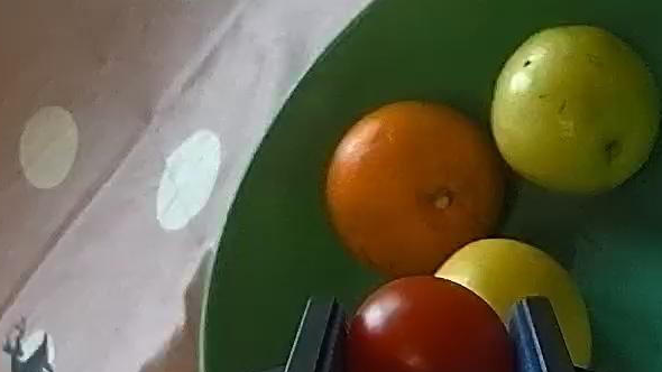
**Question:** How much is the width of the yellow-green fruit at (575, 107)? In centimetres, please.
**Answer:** 5.4

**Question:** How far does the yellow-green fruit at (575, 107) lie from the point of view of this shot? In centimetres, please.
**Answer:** 19.9

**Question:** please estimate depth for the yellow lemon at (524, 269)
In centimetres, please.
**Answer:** 18.9

